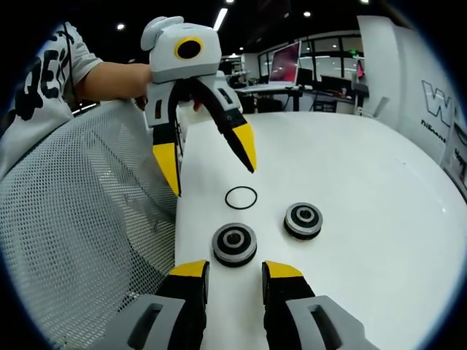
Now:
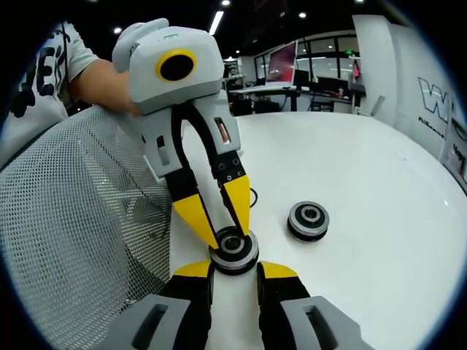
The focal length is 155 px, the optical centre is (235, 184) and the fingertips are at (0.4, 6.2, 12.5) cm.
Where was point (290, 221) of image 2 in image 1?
[286, 220]
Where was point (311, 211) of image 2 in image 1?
[306, 211]
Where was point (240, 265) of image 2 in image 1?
[239, 258]
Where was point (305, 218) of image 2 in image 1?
[300, 218]
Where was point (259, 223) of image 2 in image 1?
[258, 221]
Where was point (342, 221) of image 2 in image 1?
[337, 221]
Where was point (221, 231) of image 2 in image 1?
[223, 227]
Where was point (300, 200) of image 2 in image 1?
[296, 202]
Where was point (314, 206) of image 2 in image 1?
[309, 207]
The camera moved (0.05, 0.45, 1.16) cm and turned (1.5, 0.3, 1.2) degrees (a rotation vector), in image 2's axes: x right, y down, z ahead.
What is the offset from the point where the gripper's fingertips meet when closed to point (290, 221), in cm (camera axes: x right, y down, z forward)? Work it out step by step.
Match in image 1: (286, 220)
Lens distortion: small
With the camera's turn undone = (286, 220) rotated by (-1.5, -0.3, -1.2) degrees = (286, 223)
Parallax in x = 286 − 290 = -4 px, too small to triangulate
Estimated depth ≈ 13.7 cm
Right of the camera ≈ 5.2 cm
Down from the camera ≈ 3.4 cm
From the fingertips = (right, down, depth) − fingertips = (5.2, 3.4, 13.7) − (0.4, 6.2, 12.5) = (4.8, -2.8, 1.2) cm
Between the fingers? no
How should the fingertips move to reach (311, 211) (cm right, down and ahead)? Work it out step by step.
Match in image 1: (306, 211)
Lens distortion: small
With the camera's turn undone = (306, 211) rotated by (-1.5, -0.3, -1.2) degrees = (306, 214)
Parallax in x = 306 − 311 = -5 px, too small to triangulate
Estimated depth ≈ 13.8 cm
Right of the camera ≈ 7.5 cm
Down from the camera ≈ 2.6 cm
From the fingertips = (right, down, depth) − fingertips = (7.5, 2.6, 13.8) − (0.4, 6.2, 12.5) = (7.1, -3.6, 1.3) cm
Between the fingers? no
